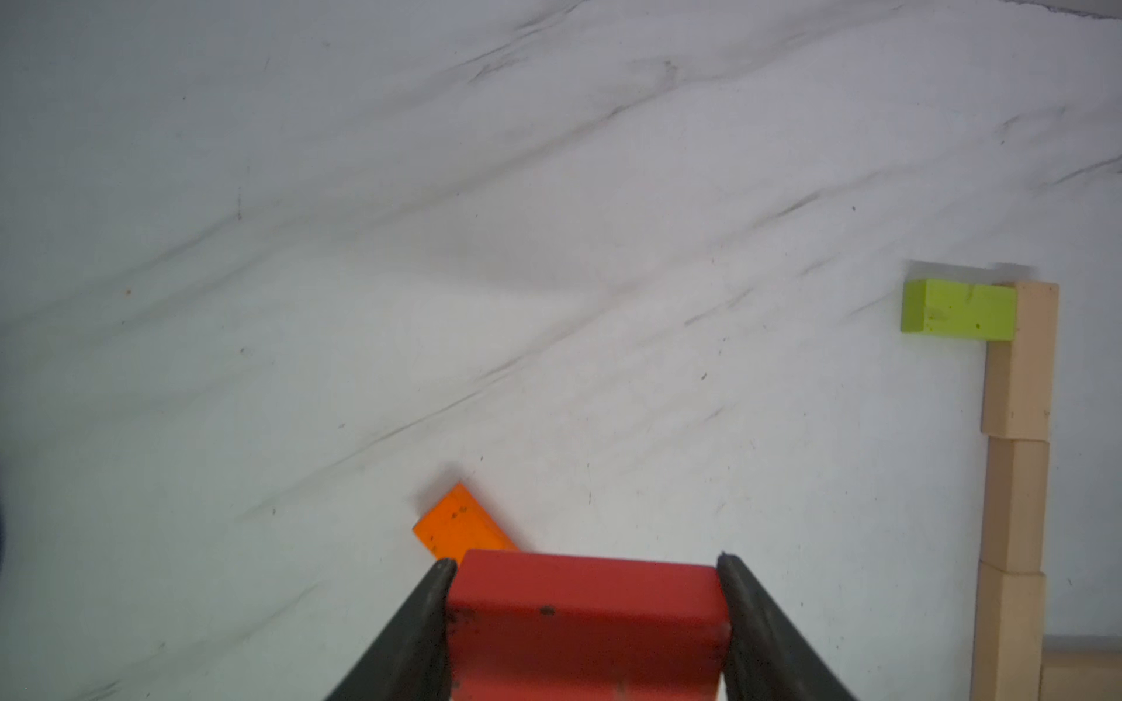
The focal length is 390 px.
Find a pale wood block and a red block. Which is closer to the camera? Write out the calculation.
Pale wood block: pixel (1022, 358), depth ~ 23.3 cm
Red block: pixel (563, 629), depth ~ 7.6 cm
Depths: 7.6 < 23.3
Answer: red block
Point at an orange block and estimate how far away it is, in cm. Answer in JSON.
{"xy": [457, 529], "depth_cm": 19.9}
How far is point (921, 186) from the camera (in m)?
0.240
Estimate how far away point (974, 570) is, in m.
0.248
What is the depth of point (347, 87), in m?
0.204
